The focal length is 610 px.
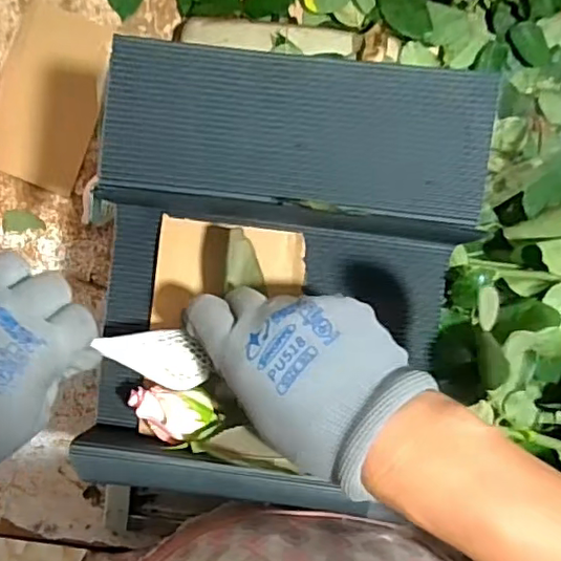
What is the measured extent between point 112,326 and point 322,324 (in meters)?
0.146

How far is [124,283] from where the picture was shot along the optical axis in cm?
38.0

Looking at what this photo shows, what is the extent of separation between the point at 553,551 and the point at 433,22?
40.8 centimetres

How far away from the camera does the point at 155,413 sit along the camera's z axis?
13.68 inches

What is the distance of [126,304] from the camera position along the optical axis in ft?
1.243

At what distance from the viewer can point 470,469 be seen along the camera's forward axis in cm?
27.5

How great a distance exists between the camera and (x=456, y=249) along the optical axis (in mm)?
399

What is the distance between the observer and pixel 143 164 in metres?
0.348

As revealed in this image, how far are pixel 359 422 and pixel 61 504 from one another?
331 millimetres

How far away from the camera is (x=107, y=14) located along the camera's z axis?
20.27 inches

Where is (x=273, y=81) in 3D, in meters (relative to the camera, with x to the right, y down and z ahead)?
(-0.007, -0.108, 0.358)

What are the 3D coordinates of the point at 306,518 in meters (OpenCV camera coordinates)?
(0.015, 0.150, 0.368)

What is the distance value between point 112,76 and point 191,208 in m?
0.084

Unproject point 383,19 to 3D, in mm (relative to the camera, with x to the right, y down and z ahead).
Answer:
(74, -198, 520)

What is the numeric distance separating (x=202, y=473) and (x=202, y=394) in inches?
1.84

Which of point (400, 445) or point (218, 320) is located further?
point (218, 320)

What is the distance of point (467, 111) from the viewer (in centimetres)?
35.8

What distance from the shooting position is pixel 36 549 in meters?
0.995

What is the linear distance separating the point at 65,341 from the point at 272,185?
0.149 m
